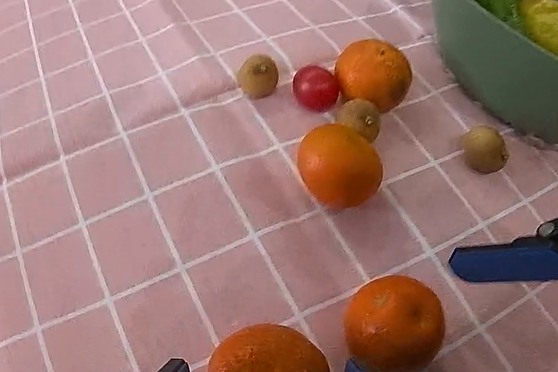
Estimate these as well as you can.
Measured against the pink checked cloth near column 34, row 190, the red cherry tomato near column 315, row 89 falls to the right in the image.
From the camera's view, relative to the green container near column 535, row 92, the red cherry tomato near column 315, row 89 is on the left.
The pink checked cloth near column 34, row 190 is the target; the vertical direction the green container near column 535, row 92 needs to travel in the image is down.
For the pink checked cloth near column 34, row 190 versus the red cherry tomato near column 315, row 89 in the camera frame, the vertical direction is down.
